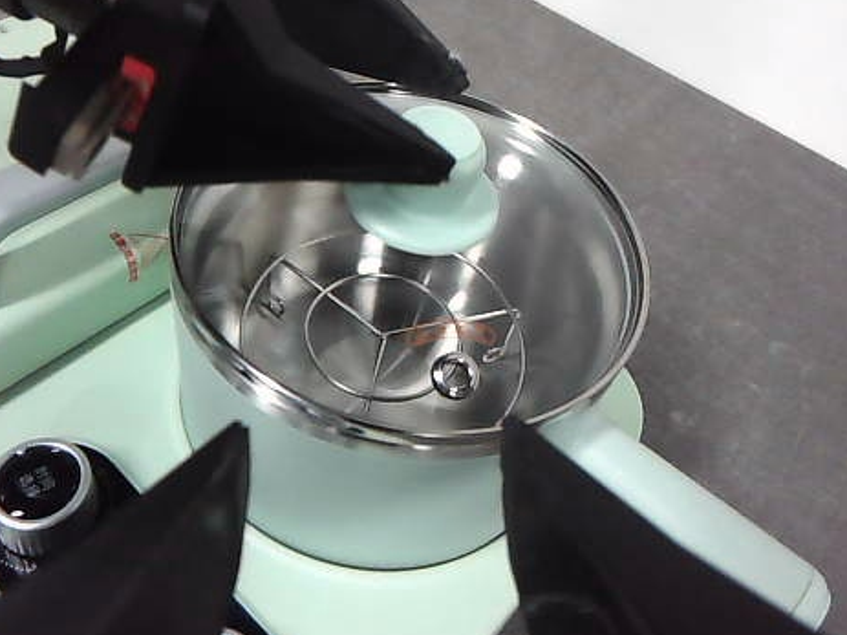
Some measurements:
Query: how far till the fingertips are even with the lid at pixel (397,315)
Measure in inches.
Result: 7.5 in
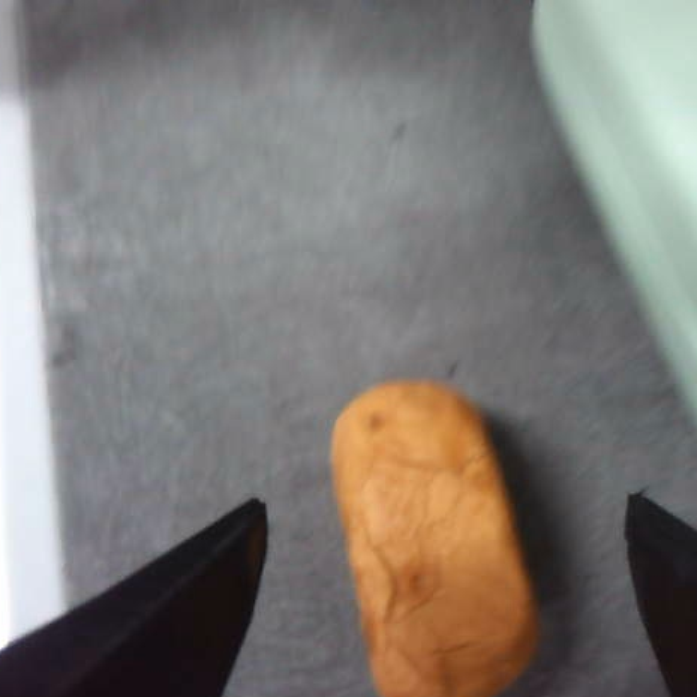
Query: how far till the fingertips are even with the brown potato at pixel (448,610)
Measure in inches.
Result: 1.0 in
